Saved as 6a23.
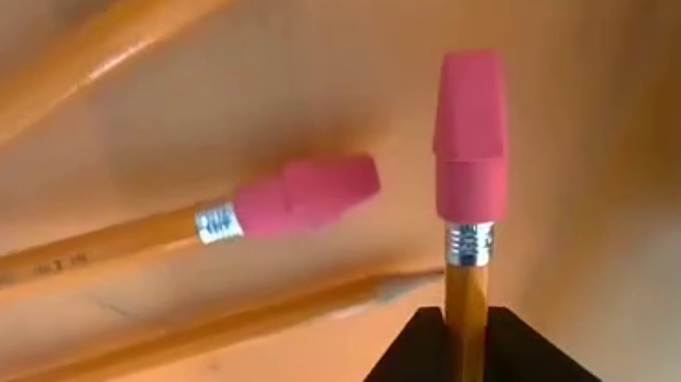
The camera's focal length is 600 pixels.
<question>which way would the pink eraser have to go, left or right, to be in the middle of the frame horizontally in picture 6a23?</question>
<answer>left</answer>
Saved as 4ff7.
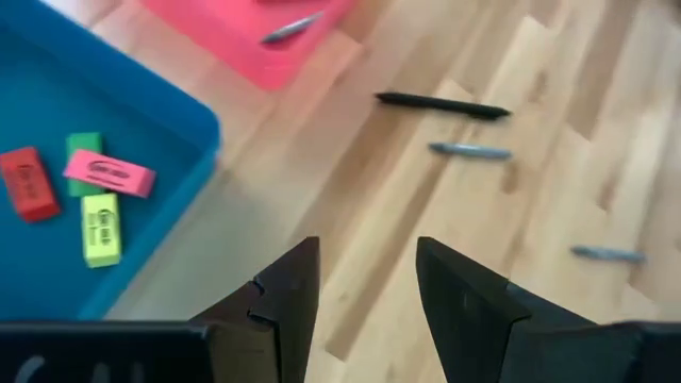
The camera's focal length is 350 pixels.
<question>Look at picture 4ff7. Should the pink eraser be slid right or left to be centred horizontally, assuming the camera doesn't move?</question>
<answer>right</answer>
